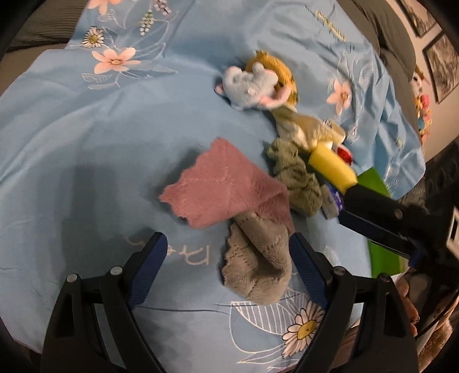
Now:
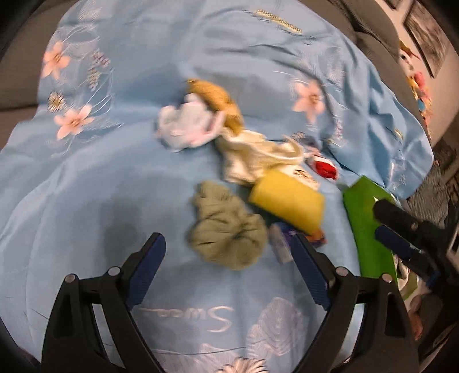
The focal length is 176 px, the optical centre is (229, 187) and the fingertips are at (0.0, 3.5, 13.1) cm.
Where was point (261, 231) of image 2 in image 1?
[317, 188]
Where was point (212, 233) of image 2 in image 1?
[292, 181]
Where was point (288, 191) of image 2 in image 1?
[336, 162]
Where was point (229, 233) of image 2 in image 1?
[303, 184]
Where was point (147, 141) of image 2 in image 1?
[208, 93]
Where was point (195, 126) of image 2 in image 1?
[265, 91]
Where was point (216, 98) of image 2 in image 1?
[283, 73]
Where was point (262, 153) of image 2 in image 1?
[324, 126]
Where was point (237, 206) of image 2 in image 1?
[303, 164]
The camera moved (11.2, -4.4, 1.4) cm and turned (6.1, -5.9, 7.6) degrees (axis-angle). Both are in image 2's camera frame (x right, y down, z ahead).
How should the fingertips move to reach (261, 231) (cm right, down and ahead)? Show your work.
In image 1: (317, 188)
Lens distortion: too large to triangulate
Depth by eye ≈ 19.8 cm
Right of the camera ≈ 3.7 cm
Down from the camera ≈ 5.1 cm
From the fingertips = (right, down, depth) − fingertips = (3.7, 5.1, 19.8) − (0.0, 3.5, 13.1) = (3.7, 1.6, 6.7) cm
Between the fingers? no
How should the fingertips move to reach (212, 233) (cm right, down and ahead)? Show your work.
In image 1: (292, 181)
Lens distortion: small
Corrected for the turn = (292, 181) rotated by (-6.1, 5.9, -7.6) degrees = (313, 190)
Parallax in x = 313 − 212 = 101 px
Pixels from centre = 313 − 229 = 84 px
Depth = (focal length × move right − pixels from centre × move ahead) / parallax = (176 × 11.2 − 84 × 1.4) / 101 = (1971.2 − 117.6) / 101 = 1853.6 / 101 = 18.4 cm
Right of the camera ≈ -1.9 cm
Down from the camera ≈ 4.9 cm
From the fingertips = (right, down, depth) − fingertips = (-1.9, 4.9, 18.4) − (0.0, 3.5, 13.1) = (-1.9, 1.4, 5.3) cm
Between the fingers? no
